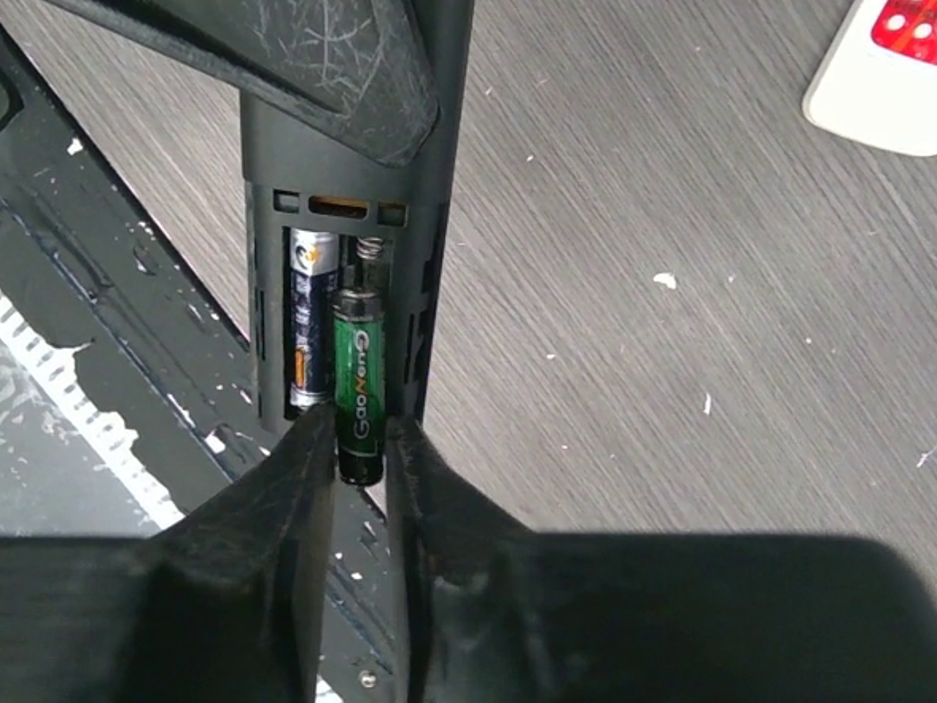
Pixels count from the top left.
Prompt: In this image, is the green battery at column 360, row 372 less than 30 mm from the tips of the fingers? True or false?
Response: true

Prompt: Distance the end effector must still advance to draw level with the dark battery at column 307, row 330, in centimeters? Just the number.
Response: 0.8

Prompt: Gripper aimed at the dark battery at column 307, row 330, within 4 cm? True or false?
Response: true

